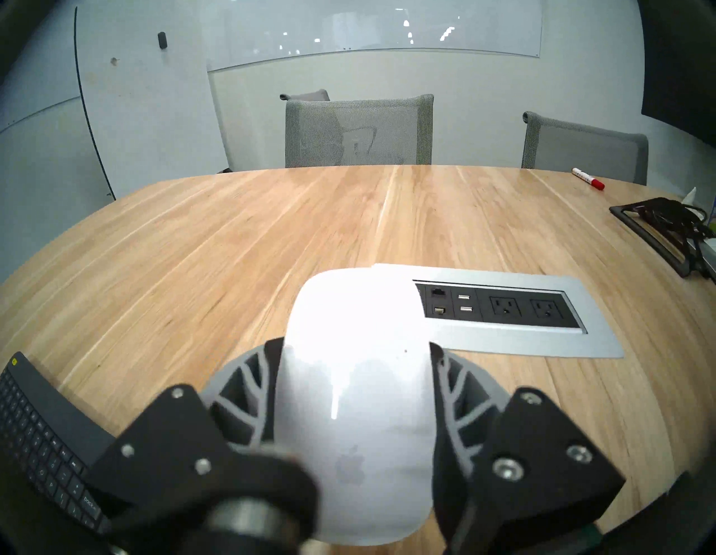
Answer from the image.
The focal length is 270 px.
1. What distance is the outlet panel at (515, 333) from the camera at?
9.3 inches.
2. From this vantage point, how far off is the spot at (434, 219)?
17.2 inches.
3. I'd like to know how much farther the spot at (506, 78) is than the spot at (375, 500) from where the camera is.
69.5 inches.
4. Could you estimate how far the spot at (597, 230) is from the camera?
15.5 inches.
